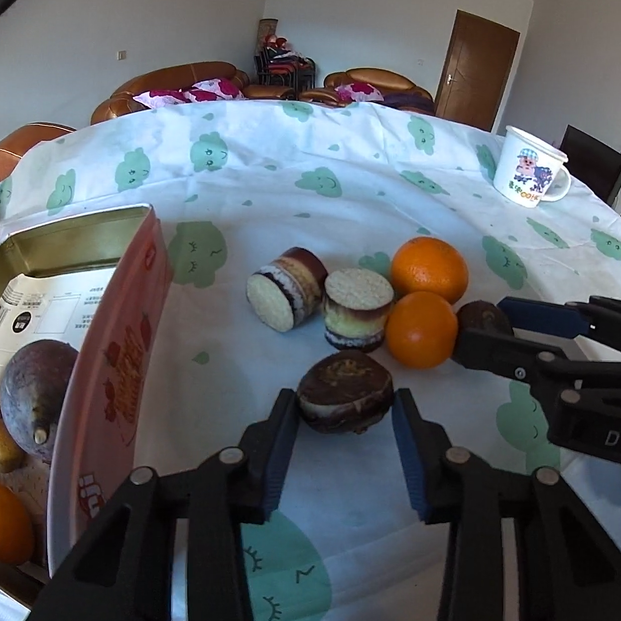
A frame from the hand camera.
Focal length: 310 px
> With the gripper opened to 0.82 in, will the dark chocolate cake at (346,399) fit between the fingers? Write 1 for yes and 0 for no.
0
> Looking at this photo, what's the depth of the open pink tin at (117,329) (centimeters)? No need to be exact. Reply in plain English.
Along the camera's viewing axis, the open pink tin at (117,329) is 10 cm out.
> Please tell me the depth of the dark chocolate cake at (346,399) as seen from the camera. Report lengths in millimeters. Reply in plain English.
The distance from the camera to the dark chocolate cake at (346,399) is 107 mm.
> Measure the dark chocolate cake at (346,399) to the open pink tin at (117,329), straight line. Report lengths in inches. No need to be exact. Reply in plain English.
From the dark chocolate cake at (346,399) to the open pink tin at (117,329) it is 4 in.
